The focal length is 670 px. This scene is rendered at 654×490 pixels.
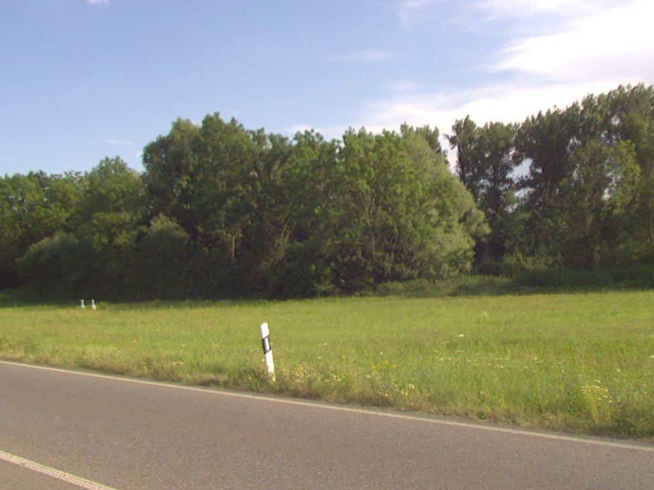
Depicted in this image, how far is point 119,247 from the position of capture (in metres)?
69.6

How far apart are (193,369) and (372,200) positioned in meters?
51.0

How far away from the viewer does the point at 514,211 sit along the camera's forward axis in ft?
175

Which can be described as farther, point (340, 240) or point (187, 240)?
point (187, 240)

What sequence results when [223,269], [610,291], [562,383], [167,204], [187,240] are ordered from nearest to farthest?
1. [562,383]
2. [610,291]
3. [223,269]
4. [187,240]
5. [167,204]

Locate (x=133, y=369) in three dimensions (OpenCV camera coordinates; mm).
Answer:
(-3655, 2280, 12410)

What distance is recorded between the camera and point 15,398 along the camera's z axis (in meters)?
9.75

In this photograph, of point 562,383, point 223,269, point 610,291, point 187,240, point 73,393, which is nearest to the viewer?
point 562,383

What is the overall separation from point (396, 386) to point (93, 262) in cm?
6954

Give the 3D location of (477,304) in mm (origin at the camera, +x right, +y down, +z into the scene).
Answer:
(8632, 3306, 38001)

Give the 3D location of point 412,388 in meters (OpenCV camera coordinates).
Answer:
(1.18, 1.91, 9.04)

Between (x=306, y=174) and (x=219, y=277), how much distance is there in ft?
47.4

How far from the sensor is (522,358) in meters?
11.8

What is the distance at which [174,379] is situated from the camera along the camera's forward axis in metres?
11.3

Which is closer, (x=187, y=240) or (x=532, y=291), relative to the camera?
(x=532, y=291)

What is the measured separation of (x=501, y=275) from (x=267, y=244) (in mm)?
20111

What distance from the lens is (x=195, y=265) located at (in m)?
63.5

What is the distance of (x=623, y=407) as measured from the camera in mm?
6639

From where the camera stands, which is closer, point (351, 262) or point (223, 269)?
point (351, 262)

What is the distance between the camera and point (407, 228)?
166ft

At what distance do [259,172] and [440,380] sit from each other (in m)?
51.5

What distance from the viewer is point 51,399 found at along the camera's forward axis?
9520mm

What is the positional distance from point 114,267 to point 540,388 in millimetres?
66052
